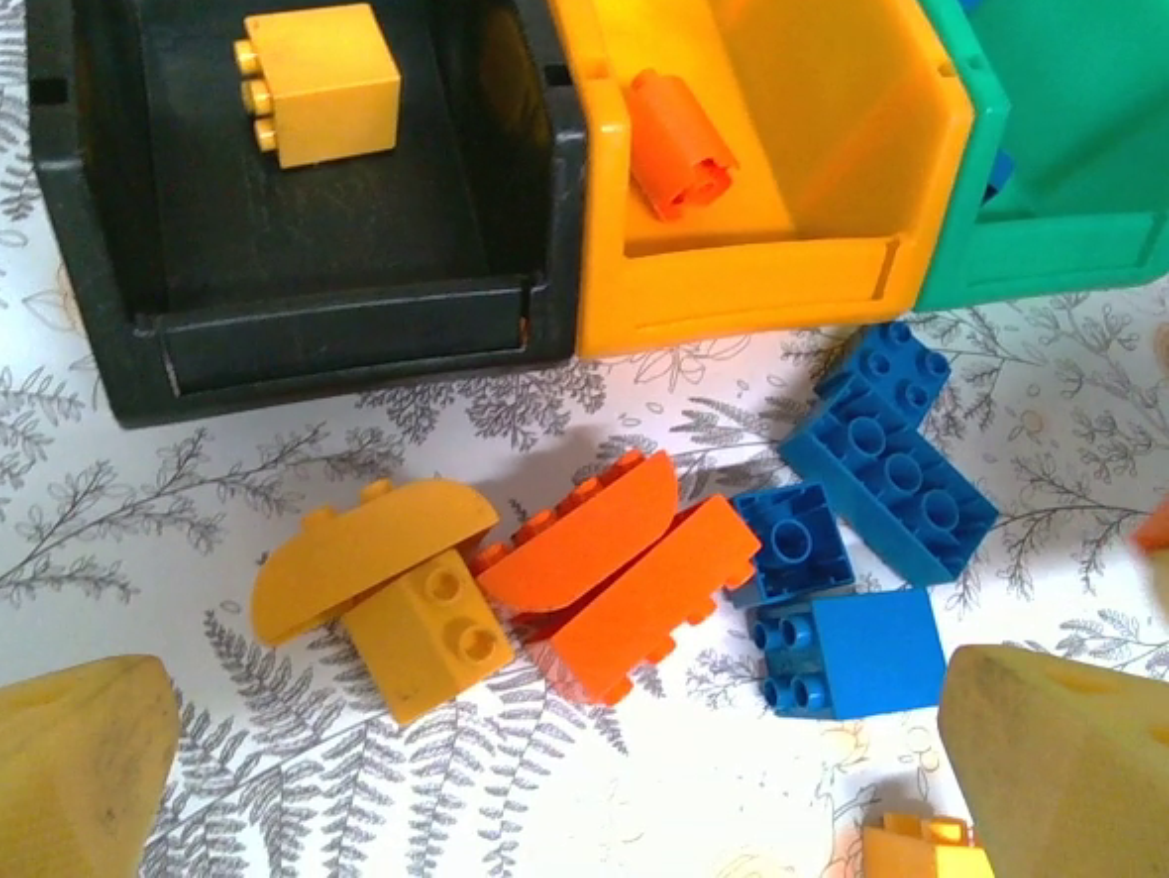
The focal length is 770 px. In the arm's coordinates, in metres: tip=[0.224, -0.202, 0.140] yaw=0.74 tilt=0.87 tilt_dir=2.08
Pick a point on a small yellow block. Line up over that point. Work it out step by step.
Small yellow block: pixel (426, 643)
Where the gripper would land: (443, 702)
Error right in the picture ≈ -0.005 m
Error up in the picture ≈ 0.014 m
Picture right, in the arm's axes = (cos(yaw), sin(yaw)) = (cos(0.74), sin(0.74)) = (0.738, 0.674)
Picture up, in the arm's axes = (-sin(yaw), cos(yaw)) = (-0.674, 0.738)
Move = error right × picture right + error up × picture up = -0.005 × (0.738, 0.674) + 0.014 × (-0.674, 0.738) = (-0.013, 0.007) m
Target = tip + move = (0.224, -0.202) + (-0.013, 0.007) = (0.211, -0.195) m
Length of the move = √((-0.013)² + 0.007²) = 0.015 m
Already lined up (within 0.02 m)? 0.015 < 0.02, so yes
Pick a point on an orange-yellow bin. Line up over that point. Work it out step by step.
Orange-yellow bin: pixel (734, 306)
Where the gripper would land: (443, 702)
Error right in the picture ≈ 0.081 m
Error up in the picture ≈ 0.112 m
Picture right, in the arm's axes = (cos(yaw), sin(yaw)) = (cos(0.74), sin(0.74)) = (0.738, 0.674)
Picture up, in the arm's axes = (-sin(yaw), cos(yaw)) = (-0.674, 0.738)
Move = error right × picture right + error up × picture up = 0.081 × (0.738, 0.674) + 0.112 × (-0.674, 0.738) = (-0.016, 0.137) m
Target = tip + move = (0.224, -0.202) + (-0.016, 0.137) = (0.208, -0.065) m
Length of the move = √((-0.016)² + 0.137²) = 0.138 m
Already lined up (within 0.02 m)? 0.138 ≥ 0.02, so no
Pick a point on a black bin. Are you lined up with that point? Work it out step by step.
Black bin: pixel (100, 224)
Where the gripper would land: (443, 702)
Error right in the picture ≈ -0.084 m
Error up in the picture ≈ 0.094 m
Picture right, in the arm's axes = (cos(yaw), sin(yaw)) = (cos(0.74), sin(0.74)) = (0.738, 0.674)
Picture up, in the arm's axes = (-sin(yaw), cos(yaw)) = (-0.674, 0.738)
Move = error right × picture right + error up × picture up = -0.084 × (0.738, 0.674) + 0.094 × (-0.674, 0.738) = (-0.125, 0.013) m
Target = tip + move = (0.224, -0.202) + (-0.125, 0.013) = (0.099, -0.189) m
Length of the move = √((-0.125)² + 0.013²) = 0.126 m
Lined up (within 0.02 m)? 0.126 ≥ 0.02, so no
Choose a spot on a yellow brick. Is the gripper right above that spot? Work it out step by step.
Yellow brick: pixel (318, 86)
Where the gripper would land: (443, 702)
Error right in the picture ≈ -0.047 m
Error up in the picture ≈ 0.168 m
Picture right, in the arm's axes = (cos(yaw), sin(yaw)) = (cos(0.74), sin(0.74)) = (0.738, 0.674)
Picture up, in the arm's axes = (-sin(yaw), cos(yaw)) = (-0.674, 0.738)
Move = error right × picture right + error up × picture up = -0.047 × (0.738, 0.674) + 0.168 × (-0.674, 0.738) = (-0.148, 0.092) m
Target = tip + move = (0.224, -0.202) + (-0.148, 0.092) = (0.076, -0.110) m
Length of the move = √((-0.148)² + 0.092²) = 0.174 m
Lined up (within 0.02 m)? 0.174 ≥ 0.02, so no
